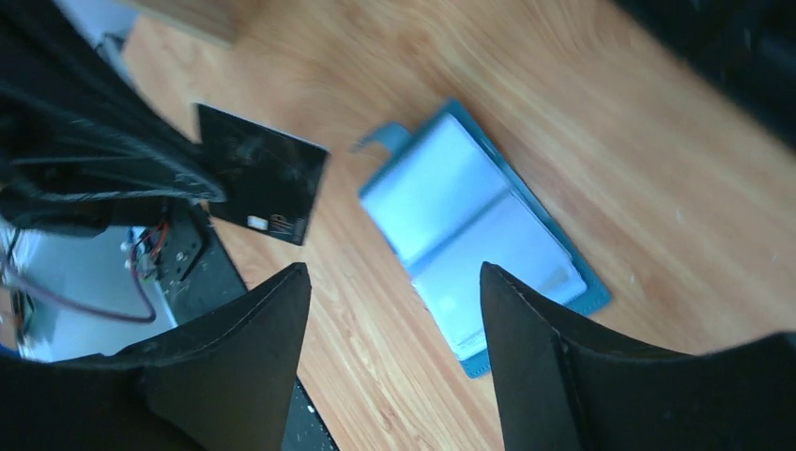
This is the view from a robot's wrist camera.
How far forward until the jaws are level with the dark card at pixel 267,163 (centimetres)? Roughly is fine.
Answer:
About 5 cm.
left/right distance from the fingertips to the dark card at pixel 267,163
Answer in centimetres. Roughly is fine.
Answer:
5 cm to the left.
